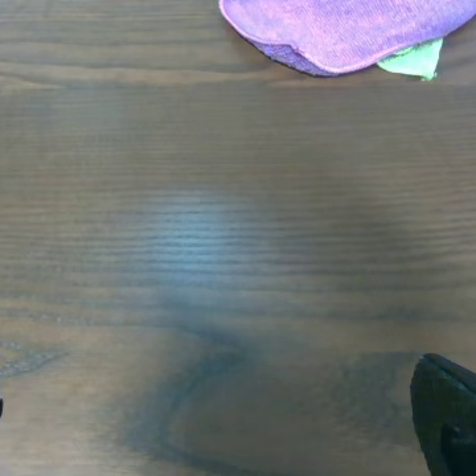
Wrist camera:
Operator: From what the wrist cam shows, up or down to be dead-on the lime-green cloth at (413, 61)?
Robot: Up.
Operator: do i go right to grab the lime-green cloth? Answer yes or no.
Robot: Yes.
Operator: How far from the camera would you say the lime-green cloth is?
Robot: 29.3 cm.
